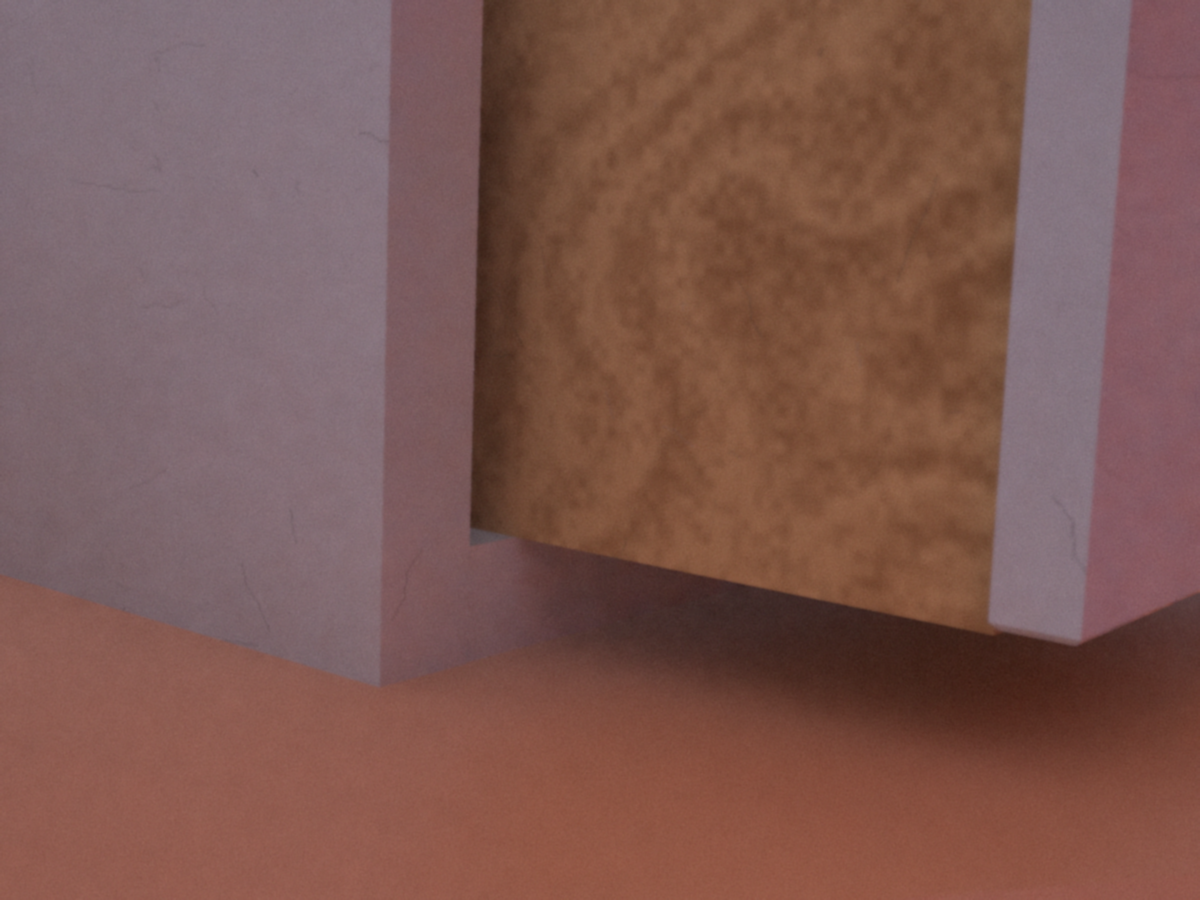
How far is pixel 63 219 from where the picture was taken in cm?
27.9

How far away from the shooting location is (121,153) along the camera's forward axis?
0.878ft

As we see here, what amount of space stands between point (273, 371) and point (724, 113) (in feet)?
0.25

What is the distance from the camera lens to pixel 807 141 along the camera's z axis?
0.727 ft

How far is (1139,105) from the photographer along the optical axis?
196 mm

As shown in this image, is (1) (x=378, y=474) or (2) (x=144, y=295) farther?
(2) (x=144, y=295)

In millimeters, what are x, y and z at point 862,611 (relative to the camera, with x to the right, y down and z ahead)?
(46, 28, 296)

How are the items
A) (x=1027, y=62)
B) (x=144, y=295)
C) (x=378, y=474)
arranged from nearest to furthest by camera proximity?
(x=1027, y=62) → (x=378, y=474) → (x=144, y=295)

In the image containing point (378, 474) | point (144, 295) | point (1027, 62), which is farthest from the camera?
point (144, 295)

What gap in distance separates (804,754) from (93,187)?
0.14m

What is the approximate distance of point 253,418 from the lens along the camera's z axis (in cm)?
25.3

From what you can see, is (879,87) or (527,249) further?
(527,249)

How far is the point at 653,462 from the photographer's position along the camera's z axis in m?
0.24

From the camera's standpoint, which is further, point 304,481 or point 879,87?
point 304,481

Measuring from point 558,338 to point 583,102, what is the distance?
34mm

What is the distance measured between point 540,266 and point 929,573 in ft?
0.25

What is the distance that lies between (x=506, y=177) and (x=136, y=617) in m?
0.09

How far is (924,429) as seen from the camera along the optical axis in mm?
215

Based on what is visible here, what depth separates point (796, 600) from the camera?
0.993 feet

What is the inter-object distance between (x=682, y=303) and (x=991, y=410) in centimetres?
4.9

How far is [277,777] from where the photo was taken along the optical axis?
20.3cm

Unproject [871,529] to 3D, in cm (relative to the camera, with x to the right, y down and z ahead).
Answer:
(3.5, 1.0, 22.1)

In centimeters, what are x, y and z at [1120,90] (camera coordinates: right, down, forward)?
(5.9, -4.1, 19.3)
